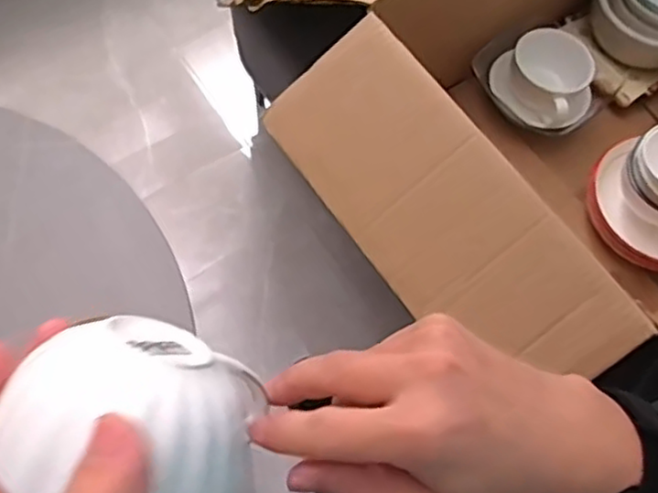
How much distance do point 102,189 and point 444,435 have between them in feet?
2.23

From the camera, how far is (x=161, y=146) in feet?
4.63

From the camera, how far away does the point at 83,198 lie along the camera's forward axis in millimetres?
828

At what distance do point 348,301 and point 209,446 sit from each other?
40.65 inches

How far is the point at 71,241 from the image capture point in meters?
0.81

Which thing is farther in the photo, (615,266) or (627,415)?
(615,266)

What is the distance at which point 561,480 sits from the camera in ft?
0.87

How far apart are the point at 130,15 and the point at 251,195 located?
1.995 ft

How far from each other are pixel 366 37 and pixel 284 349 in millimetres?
715

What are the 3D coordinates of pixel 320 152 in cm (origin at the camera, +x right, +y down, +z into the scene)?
(-0.8, -9.0, 67.2)

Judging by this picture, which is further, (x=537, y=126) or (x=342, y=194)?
(x=537, y=126)

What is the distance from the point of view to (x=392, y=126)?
65.7 centimetres

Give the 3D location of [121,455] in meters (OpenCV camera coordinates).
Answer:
(-0.061, 0.062, 0.200)

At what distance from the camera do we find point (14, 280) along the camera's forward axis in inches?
30.97

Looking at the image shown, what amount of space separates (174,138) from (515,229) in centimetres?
98.2

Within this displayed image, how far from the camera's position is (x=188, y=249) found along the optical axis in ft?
4.15

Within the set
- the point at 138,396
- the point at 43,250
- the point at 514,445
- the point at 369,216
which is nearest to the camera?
the point at 138,396

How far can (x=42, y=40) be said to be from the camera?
1.56 metres

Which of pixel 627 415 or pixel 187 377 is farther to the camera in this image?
pixel 627 415

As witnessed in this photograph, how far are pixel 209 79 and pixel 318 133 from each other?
38.23 inches

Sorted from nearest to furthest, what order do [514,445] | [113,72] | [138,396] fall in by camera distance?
[138,396] < [514,445] < [113,72]

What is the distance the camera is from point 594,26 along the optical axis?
96.6cm

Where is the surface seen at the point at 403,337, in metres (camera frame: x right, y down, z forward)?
(0.031, 0.038, 0.285)
